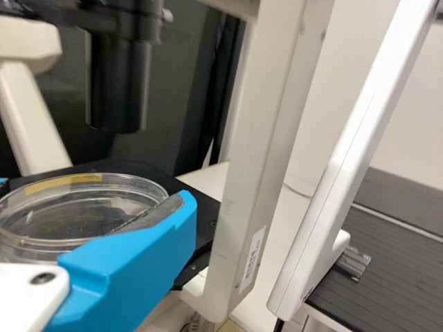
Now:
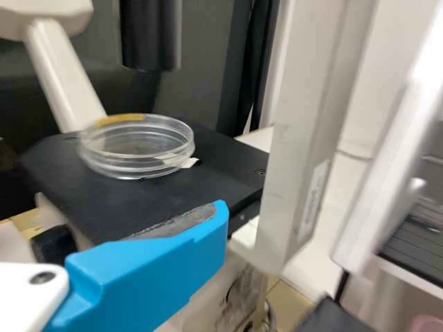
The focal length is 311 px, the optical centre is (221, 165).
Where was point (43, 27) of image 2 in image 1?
[11, 70]
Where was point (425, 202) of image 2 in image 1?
[350, 252]
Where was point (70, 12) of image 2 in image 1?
[41, 56]
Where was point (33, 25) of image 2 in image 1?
[1, 67]
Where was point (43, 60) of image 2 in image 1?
[11, 101]
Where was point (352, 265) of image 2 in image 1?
[282, 313]
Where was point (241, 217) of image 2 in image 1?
[193, 268]
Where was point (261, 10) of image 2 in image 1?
[224, 54]
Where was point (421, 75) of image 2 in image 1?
[337, 163]
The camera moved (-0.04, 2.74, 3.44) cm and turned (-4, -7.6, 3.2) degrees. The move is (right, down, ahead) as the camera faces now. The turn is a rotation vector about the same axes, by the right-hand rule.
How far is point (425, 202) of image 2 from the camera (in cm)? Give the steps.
Match in image 1: (350, 252)
Lens distortion: small
Without the rotation = (350, 252) rotated by (4, 7.6, -3.2) degrees = (403, 225)
Parallax in y = 225 - 202 = 23 px
Pixels from centre = 225 - 165 = 60 px
Depth = (focal length · move down - pixels from centre · move ahead) / parallax = (311 · 2.74 - 60 · 3.44) / 23 = (852.14 - 206.4) / 23 = 645.74 / 23 = 28.1 cm
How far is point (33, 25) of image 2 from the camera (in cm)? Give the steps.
Match in image 1: (1, 67)
Lens distortion: small
Without the rotation = (1, 67) rotated by (4, 7.6, -3.2) degrees = (49, 62)
Parallax in y = 62 - 25 = 37 px
Pixels from centre = 62 - 165 = -103 px
Depth = (focal length · move down - pixels from centre · move ahead) / parallax = (311 · 2.74 - (-103) · 3.44) / 37 = (852.14 - (-354.32)) / 37 = 1206.46 / 37 = 32.6 cm
